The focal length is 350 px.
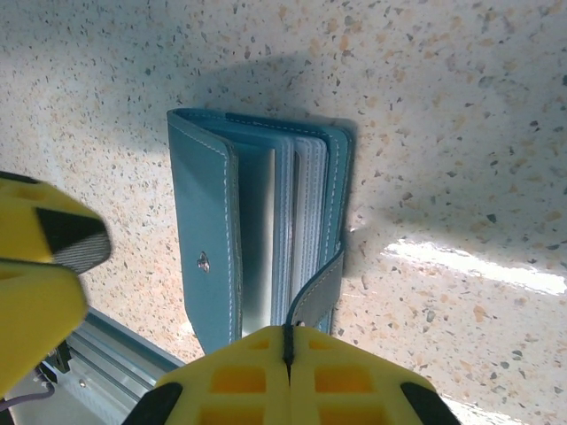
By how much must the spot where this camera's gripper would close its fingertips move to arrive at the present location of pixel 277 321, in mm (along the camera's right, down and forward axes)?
(-4, 9, 49)

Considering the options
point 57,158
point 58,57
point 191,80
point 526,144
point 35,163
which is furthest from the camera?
point 35,163

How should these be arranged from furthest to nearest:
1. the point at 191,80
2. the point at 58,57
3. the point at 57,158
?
1. the point at 57,158
2. the point at 58,57
3. the point at 191,80

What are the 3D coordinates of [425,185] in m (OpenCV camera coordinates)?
(0.046, -0.010, 0.113)

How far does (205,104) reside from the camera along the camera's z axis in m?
0.155

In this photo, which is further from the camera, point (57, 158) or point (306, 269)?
point (57, 158)

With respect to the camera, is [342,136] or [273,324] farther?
[273,324]

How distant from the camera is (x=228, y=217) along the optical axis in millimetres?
114

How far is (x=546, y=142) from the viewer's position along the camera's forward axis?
92mm

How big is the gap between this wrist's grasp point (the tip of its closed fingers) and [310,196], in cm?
5.3

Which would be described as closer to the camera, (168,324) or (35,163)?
(168,324)

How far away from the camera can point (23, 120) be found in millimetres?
262

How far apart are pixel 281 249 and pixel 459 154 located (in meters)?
0.069

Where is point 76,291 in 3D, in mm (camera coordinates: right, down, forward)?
(-54, 20, 89)

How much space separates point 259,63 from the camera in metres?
0.133

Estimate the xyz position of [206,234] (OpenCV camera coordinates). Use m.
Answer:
(-0.030, 0.007, 0.132)

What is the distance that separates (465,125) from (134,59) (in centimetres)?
15.5

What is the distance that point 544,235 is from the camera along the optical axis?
0.325 ft

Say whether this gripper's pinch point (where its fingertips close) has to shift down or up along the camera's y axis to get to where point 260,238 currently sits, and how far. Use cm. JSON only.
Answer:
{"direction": "up", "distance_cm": 2.6}

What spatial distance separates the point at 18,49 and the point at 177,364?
243mm

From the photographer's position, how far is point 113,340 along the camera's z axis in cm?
30.2

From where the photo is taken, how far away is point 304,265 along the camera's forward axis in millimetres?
137

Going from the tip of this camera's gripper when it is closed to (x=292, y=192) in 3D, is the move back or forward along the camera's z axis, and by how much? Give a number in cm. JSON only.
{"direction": "forward", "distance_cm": 3.1}

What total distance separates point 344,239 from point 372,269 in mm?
16

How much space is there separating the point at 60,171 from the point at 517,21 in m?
0.280

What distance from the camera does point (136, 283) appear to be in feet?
0.802

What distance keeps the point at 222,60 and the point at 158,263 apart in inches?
5.28
